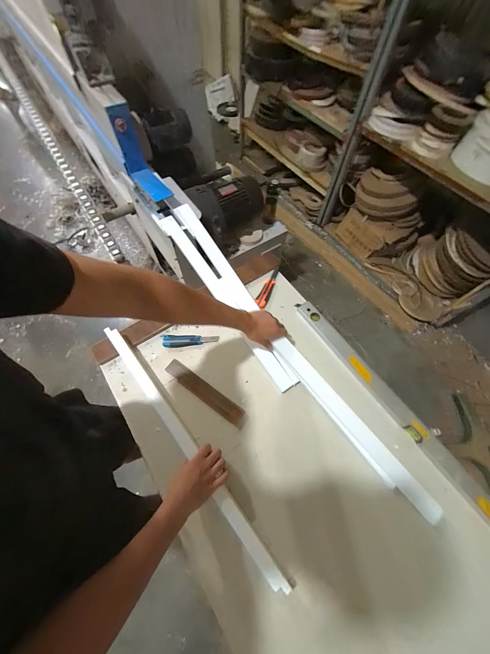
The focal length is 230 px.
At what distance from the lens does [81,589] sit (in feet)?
1.022

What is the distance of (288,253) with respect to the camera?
1.994m

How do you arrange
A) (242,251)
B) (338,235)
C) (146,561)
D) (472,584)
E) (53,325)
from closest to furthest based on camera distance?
(146,561) < (472,584) < (242,251) < (53,325) < (338,235)

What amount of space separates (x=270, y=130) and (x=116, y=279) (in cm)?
254.0

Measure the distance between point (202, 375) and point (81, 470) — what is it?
354mm

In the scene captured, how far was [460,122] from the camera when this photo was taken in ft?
4.009

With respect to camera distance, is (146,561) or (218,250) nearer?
(146,561)

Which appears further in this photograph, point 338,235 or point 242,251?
point 338,235

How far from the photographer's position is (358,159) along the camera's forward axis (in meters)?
1.708

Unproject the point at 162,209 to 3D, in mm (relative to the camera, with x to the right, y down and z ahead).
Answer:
(-326, -459, 943)

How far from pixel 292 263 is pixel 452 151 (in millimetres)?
1062

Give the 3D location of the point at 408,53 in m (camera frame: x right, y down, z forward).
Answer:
(0.998, -1.665, 1.472)

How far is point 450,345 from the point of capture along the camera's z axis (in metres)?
1.606

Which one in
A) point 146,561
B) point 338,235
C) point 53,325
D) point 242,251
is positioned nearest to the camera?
point 146,561

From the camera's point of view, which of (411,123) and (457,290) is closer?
(411,123)

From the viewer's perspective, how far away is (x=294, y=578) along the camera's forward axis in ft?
1.707

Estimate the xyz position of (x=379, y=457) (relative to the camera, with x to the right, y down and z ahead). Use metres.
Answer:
(0.349, 0.339, 0.593)

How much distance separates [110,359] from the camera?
0.727 m

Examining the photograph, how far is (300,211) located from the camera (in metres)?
2.171

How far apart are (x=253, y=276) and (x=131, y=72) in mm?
896

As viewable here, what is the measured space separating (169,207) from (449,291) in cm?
188.2

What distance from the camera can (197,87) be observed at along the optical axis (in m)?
1.152

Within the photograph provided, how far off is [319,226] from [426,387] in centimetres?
151.0
